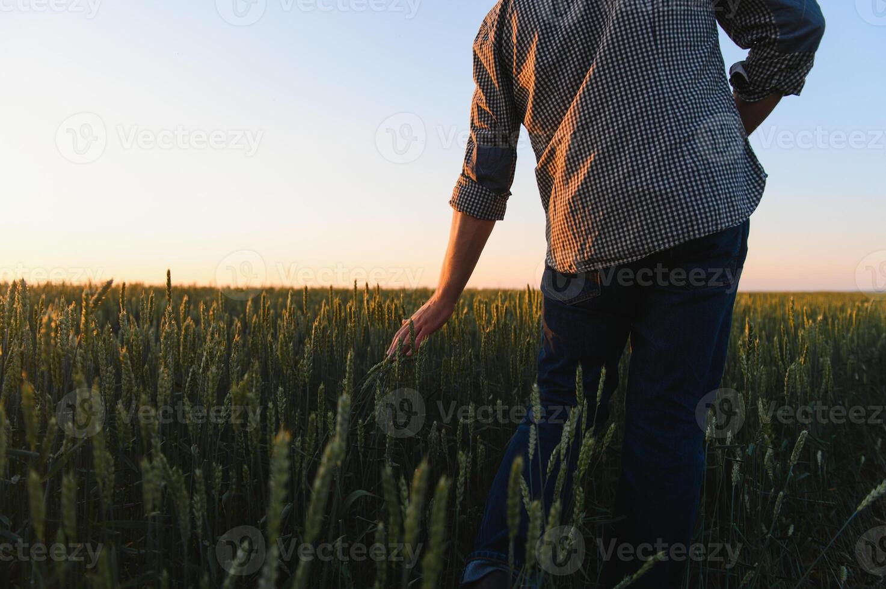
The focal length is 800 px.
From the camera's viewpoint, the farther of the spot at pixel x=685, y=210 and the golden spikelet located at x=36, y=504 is the spot at pixel x=685, y=210.
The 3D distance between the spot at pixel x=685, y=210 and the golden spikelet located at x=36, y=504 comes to 1.078 metres.
